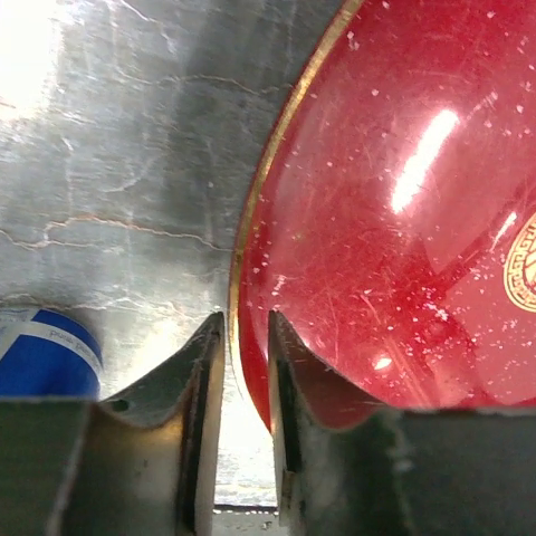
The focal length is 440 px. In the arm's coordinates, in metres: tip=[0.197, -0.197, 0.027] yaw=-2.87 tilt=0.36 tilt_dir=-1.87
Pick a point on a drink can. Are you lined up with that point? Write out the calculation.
Drink can: pixel (11, 351)
Spot straight below the gripper: (242, 319)
Gap right in the picture ≈ -0.075 m
Gap up in the picture ≈ 0.000 m
Picture right, in the arm's axes = (cos(yaw), sin(yaw)) = (cos(-2.87), sin(-2.87)) = (-0.963, -0.268)
Picture up, in the arm's axes = (-sin(yaw), cos(yaw)) = (0.268, -0.963)
Move = gap right · picture right + gap up · picture up = -0.075 · (-0.963, -0.268) + 0.000 · (0.268, -0.963) = (0.072, 0.020) m
Goal = tip + move = (0.197, -0.197) + (0.072, 0.020) = (0.269, -0.177) m
Length of the move = √(0.072² + 0.020²) = 0.075 m
Lined up (within 0.02 m)? 0.075 ≥ 0.02, so no
